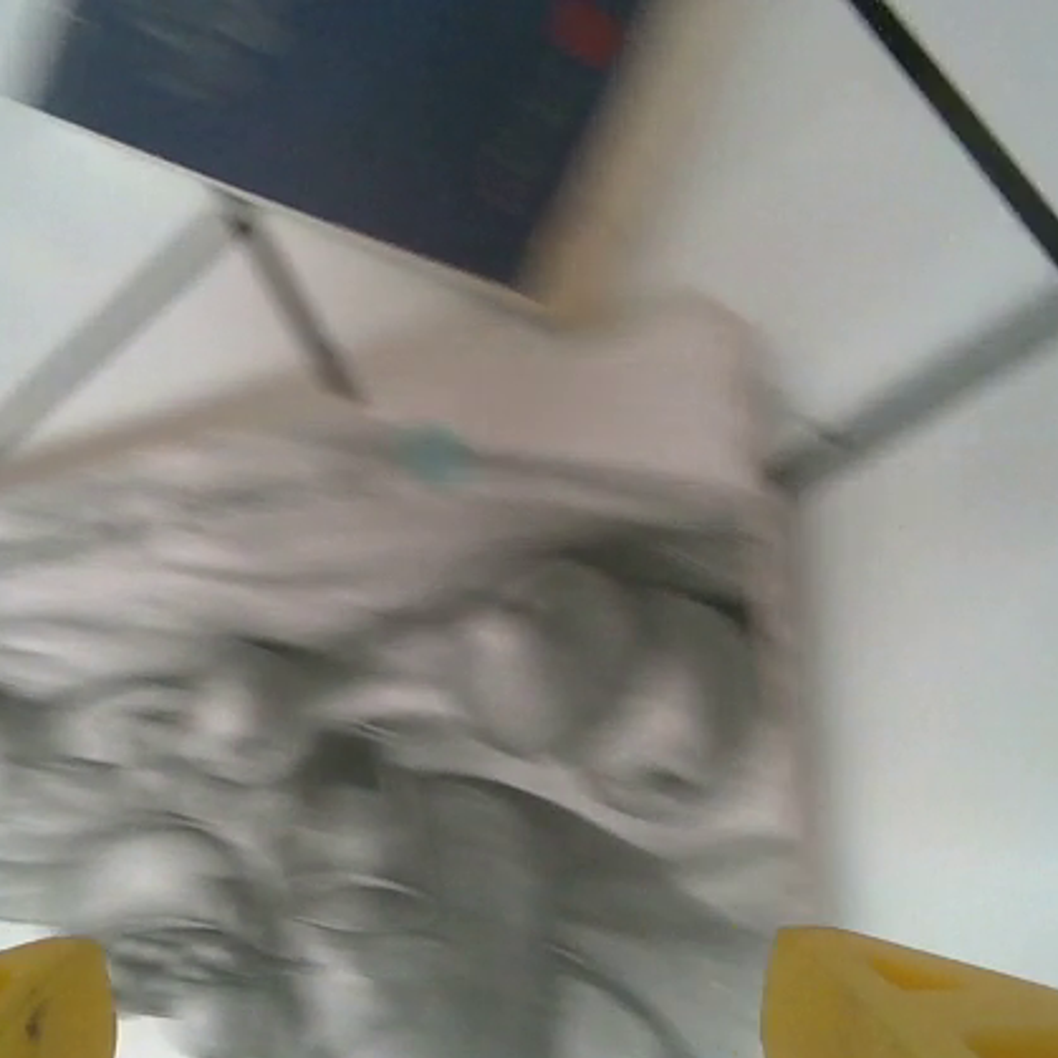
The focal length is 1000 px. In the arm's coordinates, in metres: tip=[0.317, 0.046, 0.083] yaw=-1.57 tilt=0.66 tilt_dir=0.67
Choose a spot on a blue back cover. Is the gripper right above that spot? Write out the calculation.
Blue back cover: at (417, 124)
Spot straight below the gripper: (603, 865)
Offset right in the picture ≈ -0.027 m
Offset up in the picture ≈ 0.116 m
Picture right, in the arm's axes = (cos(yaw), sin(yaw)) = (cos(-1.57), sin(-1.57)) = (0.001, -1.000)
Picture up, in the arm's axes = (-sin(yaw), cos(yaw)) = (1.000, 0.001)
Move = offset right × picture right + offset up × picture up = -0.027 × (0.001, -1.000) + 0.116 × (1.000, 0.001) = (0.116, 0.027) m
New position = tip + move = (0.317, 0.046) + (0.116, 0.027) = (0.433, 0.073) m
Distance to move = √(0.116² + 0.027²) = 0.119 m
Lined up (within 0.02 m)? 0.119 ≥ 0.02, so no
